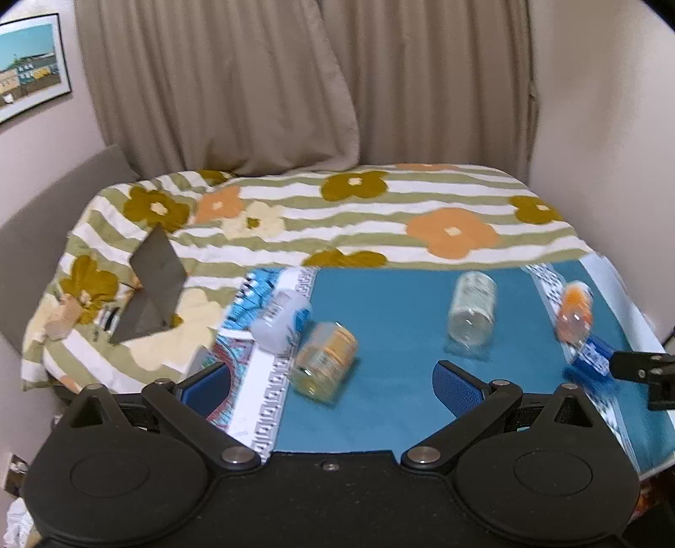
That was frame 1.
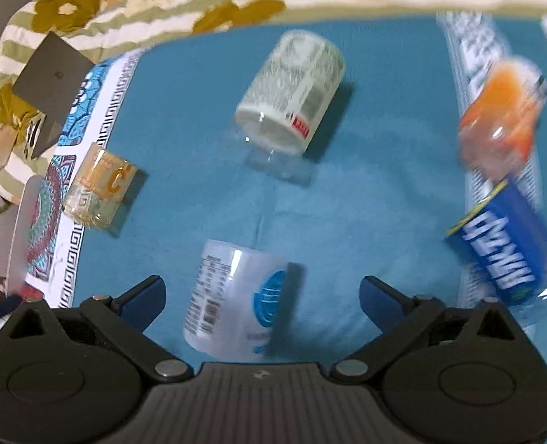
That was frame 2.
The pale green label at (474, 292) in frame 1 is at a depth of 38.3 centimeters.
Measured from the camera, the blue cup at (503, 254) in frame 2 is 14.0 centimeters away.
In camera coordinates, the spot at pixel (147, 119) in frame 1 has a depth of 124.1 centimeters.
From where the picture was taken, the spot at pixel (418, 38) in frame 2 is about 24.0 centimeters away.
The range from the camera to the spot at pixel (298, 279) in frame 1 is 54.3 centimeters.
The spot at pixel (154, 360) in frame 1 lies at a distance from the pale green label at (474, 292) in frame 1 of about 71.3 centimeters.
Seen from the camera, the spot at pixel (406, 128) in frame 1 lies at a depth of 134.7 centimeters.
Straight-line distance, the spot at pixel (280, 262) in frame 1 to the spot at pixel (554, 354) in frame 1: 74.5 centimeters.
